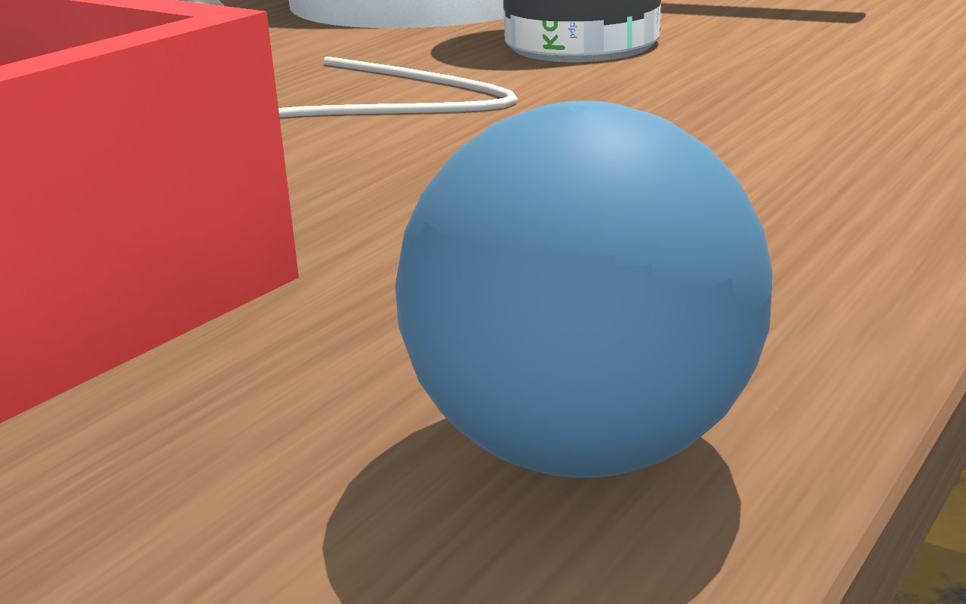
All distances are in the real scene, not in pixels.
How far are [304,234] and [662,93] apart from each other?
192 mm

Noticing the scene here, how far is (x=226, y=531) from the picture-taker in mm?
235

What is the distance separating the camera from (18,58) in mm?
369

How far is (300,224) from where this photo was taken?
38.4 centimetres

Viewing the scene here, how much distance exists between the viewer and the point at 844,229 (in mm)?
360

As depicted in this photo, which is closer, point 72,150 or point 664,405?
point 664,405

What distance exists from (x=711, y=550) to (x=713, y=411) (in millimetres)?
25

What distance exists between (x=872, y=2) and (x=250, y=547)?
1.714ft

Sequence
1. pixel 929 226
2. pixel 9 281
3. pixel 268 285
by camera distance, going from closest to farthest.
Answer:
pixel 9 281 < pixel 268 285 < pixel 929 226

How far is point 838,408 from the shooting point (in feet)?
0.875

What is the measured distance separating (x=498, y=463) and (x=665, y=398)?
5.3 cm

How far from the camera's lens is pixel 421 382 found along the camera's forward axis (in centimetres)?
23.4

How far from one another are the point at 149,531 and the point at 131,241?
8.7cm

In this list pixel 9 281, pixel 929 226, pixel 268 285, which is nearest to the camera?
pixel 9 281

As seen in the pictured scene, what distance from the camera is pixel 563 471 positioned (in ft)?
0.749

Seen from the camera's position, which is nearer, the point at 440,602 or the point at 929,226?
the point at 440,602

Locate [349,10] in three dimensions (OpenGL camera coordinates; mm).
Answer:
(-70, 154, -645)

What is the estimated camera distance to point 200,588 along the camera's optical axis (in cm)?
22.0

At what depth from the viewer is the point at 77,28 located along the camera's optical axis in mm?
345

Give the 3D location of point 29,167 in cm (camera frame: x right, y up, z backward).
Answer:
(-10.0, 3.0, -27.0)

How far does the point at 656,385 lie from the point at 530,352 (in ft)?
0.074

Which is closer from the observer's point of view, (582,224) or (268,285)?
(582,224)

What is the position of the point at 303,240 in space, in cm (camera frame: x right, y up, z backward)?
(-5.5, 1.9, -37.2)
